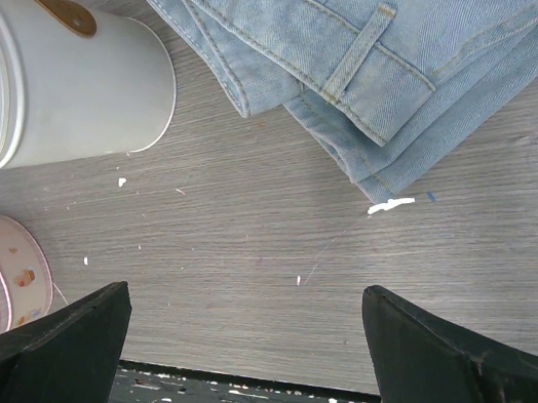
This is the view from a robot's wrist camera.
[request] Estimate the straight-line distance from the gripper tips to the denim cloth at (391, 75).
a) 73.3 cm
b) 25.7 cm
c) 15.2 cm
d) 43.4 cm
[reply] c)
